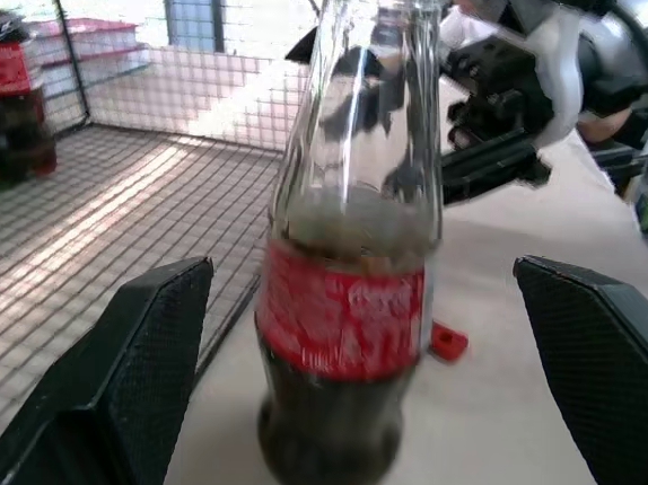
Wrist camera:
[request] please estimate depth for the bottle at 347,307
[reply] Approx. 11.9 centimeters.
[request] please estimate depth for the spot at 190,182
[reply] Approx. 37.9 centimeters.
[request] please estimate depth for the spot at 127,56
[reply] Approx. 62.0 centimeters.
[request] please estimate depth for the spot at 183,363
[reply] Approx. 8.2 centimeters.
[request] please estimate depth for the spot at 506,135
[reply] Approx. 20.7 centimeters.
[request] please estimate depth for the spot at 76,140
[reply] Approx. 44.5 centimeters.
